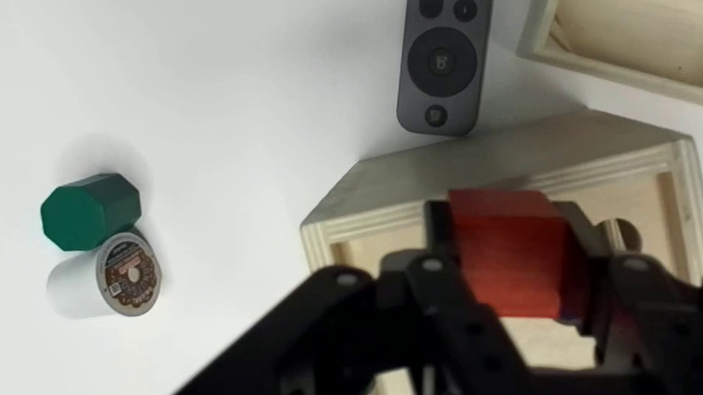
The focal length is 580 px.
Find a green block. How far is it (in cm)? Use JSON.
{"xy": [91, 208], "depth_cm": 32.1}
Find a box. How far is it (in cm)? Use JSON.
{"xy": [638, 20], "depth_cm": 31.7}
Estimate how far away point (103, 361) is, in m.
0.387
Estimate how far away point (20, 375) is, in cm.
39.6
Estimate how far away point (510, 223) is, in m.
0.148
